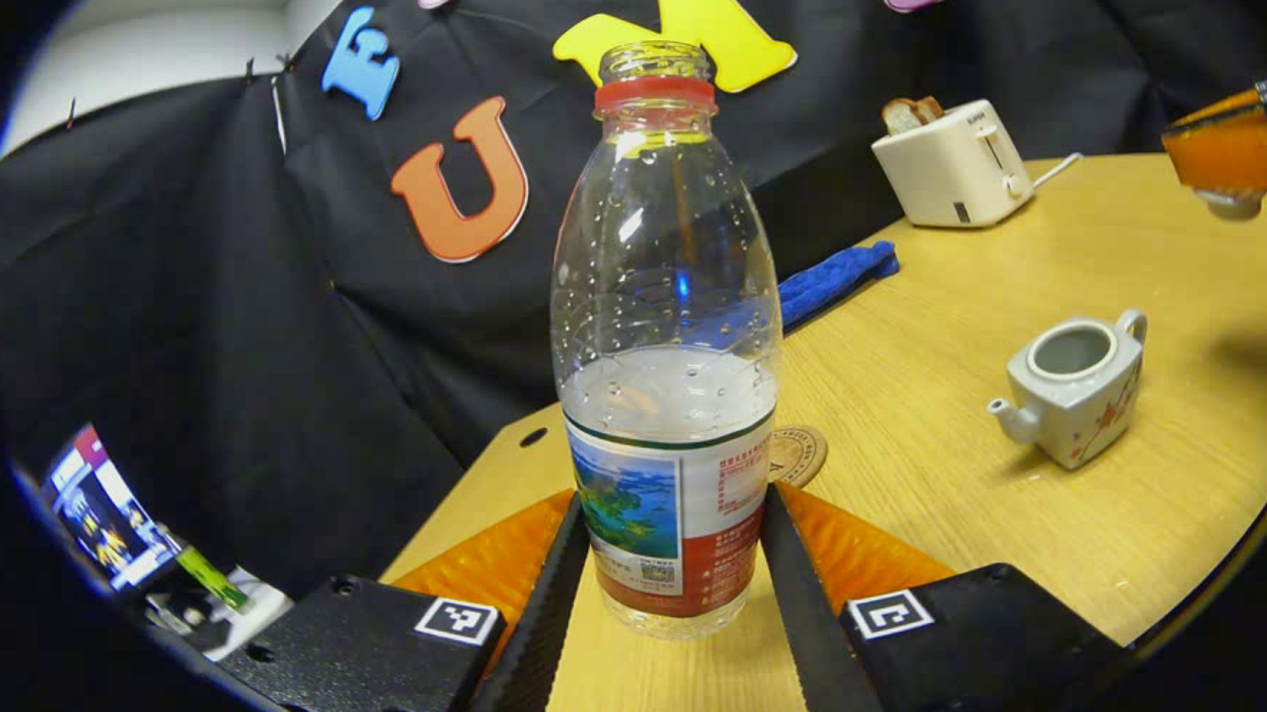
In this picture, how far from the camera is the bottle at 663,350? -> 4.1 in
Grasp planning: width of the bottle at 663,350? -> 2.3 in
